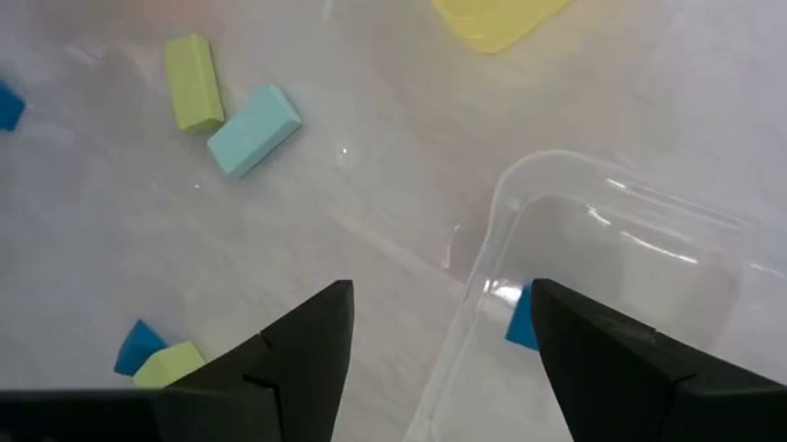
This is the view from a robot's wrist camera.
<question>Which way is the yellow tray at 490,23 from the gripper, left or right?</question>
<answer>right</answer>
<question>Along the gripper frame's vertical axis, how far is the yellow tray at 490,23 from where the gripper points?</question>
<answer>up by 8.4 cm</answer>
<question>Tell me whether the yellow-green block at 188,60 is above or below the gripper axis in the wrist view, and how far.</question>
<answer>up by 6.6 cm</answer>
<question>How far must you still advance to be level with the yellow tray at 490,23?</question>
<answer>approximately 17.7 cm</answer>
<question>Compute the distance along the gripper's forward axis from the finger tips to the yellow-green block at 188,60.</question>
<answer>approximately 20.9 cm</answer>
<question>Which way should I jog the tool to line it up with the yellow-green block at 188,60, left or right?</question>
<answer>left</answer>
